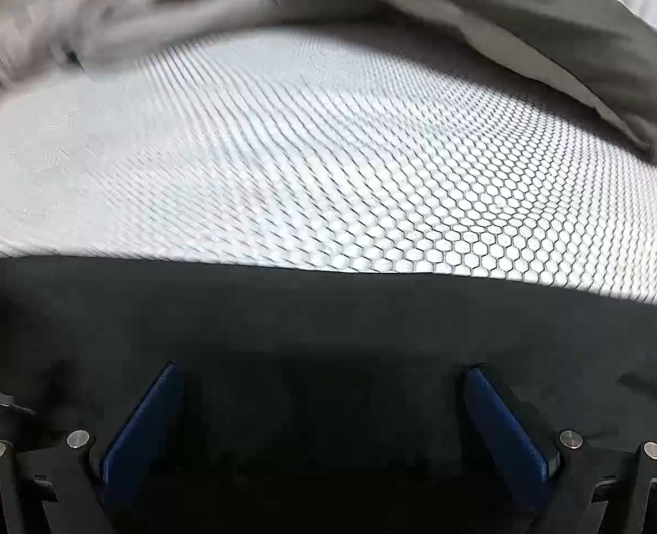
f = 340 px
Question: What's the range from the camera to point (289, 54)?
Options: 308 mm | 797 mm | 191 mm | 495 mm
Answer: 308 mm

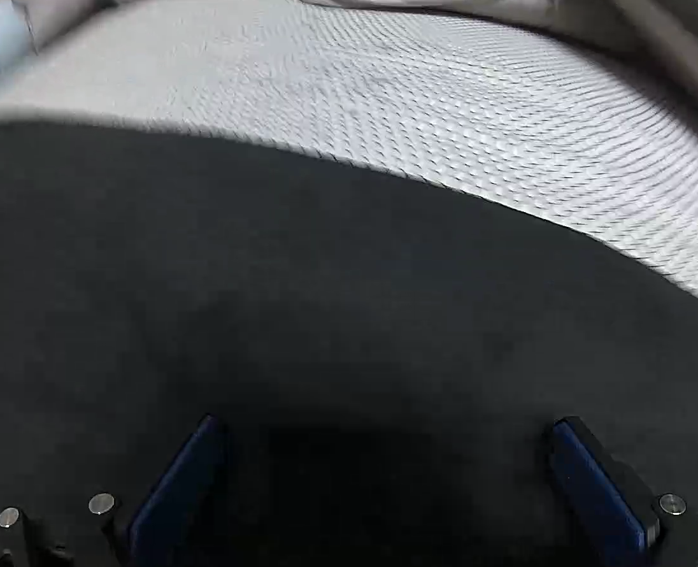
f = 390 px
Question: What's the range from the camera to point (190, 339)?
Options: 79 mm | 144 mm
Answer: 144 mm

